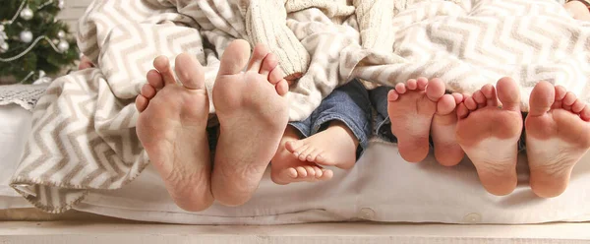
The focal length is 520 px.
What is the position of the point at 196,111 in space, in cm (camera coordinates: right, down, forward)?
(-12, -1, 65)

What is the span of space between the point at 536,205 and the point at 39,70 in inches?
68.3

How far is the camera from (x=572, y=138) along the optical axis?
60cm

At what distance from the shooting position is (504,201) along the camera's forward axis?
0.71m

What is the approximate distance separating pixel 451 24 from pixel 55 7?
149cm

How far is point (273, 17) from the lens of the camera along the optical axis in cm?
87

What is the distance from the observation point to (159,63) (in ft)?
2.10

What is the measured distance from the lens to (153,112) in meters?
0.64

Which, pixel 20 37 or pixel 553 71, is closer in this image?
pixel 553 71

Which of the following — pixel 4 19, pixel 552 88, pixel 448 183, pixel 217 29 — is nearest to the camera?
pixel 552 88

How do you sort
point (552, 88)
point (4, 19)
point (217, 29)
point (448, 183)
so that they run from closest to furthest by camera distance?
point (552, 88) → point (448, 183) → point (217, 29) → point (4, 19)

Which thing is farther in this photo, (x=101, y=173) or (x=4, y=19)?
(x=4, y=19)

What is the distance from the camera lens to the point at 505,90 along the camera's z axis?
588mm

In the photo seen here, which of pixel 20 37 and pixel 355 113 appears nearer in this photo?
pixel 355 113

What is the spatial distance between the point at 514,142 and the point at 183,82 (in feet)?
1.34

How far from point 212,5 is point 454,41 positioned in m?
0.43

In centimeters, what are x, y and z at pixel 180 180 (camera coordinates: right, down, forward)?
(-15, 8, 68)

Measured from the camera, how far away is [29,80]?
1.84 metres

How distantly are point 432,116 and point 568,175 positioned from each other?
19 centimetres

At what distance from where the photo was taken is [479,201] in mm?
712

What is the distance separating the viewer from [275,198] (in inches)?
30.2

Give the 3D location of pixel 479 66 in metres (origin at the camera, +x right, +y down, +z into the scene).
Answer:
(0.28, -0.08, 0.78)

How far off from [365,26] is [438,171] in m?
0.30
